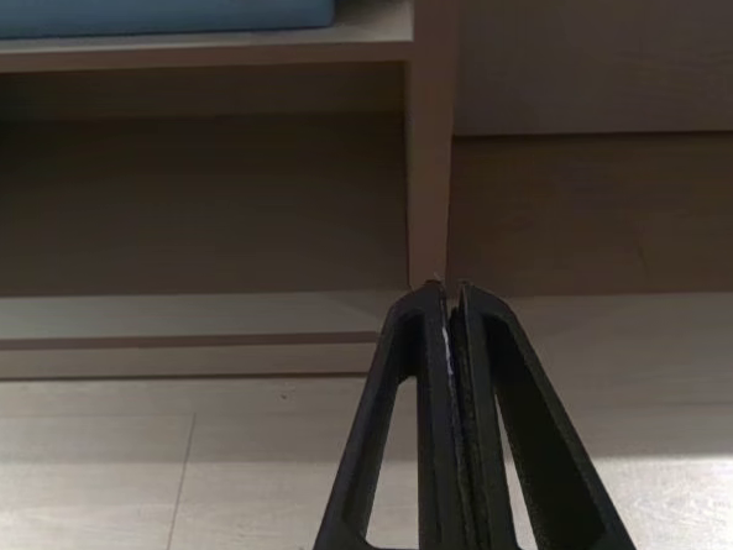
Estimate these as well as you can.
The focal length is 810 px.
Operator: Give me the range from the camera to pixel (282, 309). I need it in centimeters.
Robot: 97.3 centimeters
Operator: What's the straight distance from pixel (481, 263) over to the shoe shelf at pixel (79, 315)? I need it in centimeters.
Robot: 53.2 centimeters
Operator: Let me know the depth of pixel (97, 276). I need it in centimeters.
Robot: 102.8 centimeters
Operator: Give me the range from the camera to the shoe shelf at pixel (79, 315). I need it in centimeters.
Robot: 97.6 centimeters
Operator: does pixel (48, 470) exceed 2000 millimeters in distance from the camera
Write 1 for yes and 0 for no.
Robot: 0
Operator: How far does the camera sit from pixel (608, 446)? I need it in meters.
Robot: 0.890 meters
